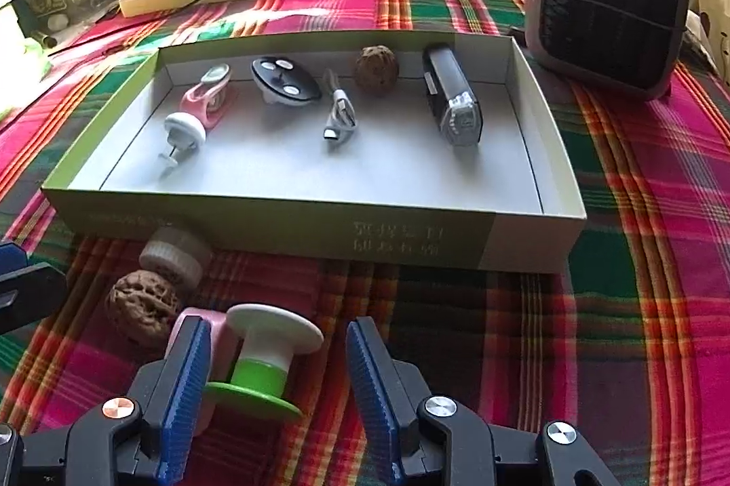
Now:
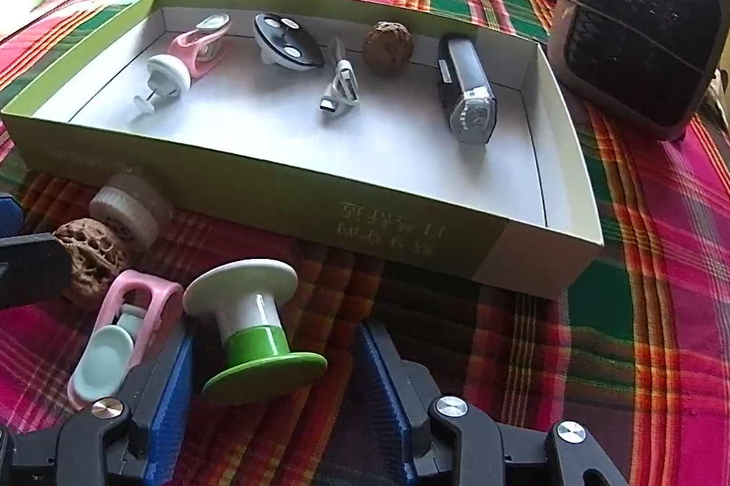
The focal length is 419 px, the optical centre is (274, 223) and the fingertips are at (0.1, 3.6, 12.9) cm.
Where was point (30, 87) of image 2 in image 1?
[63, 161]
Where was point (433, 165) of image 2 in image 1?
[431, 171]
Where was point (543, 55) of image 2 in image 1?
[518, 48]
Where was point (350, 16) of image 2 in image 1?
[337, 46]
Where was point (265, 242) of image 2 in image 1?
[296, 266]
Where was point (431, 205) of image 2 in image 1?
[428, 212]
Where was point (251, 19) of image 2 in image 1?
[249, 65]
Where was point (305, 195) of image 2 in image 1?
[321, 222]
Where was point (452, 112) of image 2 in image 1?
[441, 120]
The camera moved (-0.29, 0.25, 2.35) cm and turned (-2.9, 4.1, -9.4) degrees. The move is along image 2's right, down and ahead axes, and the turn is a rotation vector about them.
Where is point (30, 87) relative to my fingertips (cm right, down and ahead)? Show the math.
In image 1: (63, 161)
Lens distortion: too large to triangulate
Depth by eye ~ 16.3 cm
Right of the camera ~ -11.3 cm
Down from the camera ~ -6.3 cm
Offset = (right, down, depth) - fingertips = (-11.3, -6.3, 16.3) - (0.1, 3.6, 12.9) = (-11.4, -9.9, 3.4) cm
Between the fingers? no
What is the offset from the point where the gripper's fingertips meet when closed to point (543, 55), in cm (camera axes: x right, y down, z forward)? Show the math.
In image 1: (518, 48)
Lens distortion: too large to triangulate
Depth by eye ~ 17.3 cm
Right of the camera ~ 14.0 cm
Down from the camera ~ -8.8 cm
Offset = (right, down, depth) - fingertips = (14.0, -8.8, 17.3) - (0.1, 3.6, 12.9) = (13.9, -12.4, 4.4) cm
Between the fingers? no
